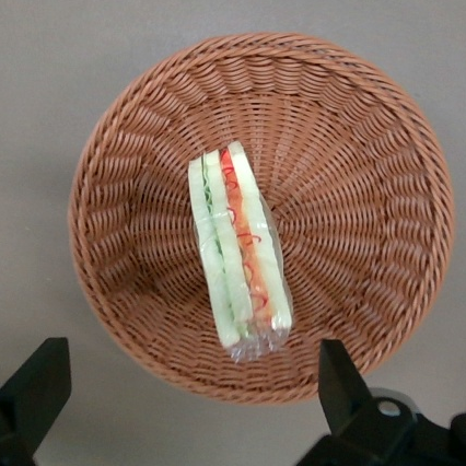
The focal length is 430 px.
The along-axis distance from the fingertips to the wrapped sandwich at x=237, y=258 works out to 4.7 inches.
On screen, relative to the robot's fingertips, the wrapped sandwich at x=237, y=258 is higher.
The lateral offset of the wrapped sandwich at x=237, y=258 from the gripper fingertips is 0.7 inches right.
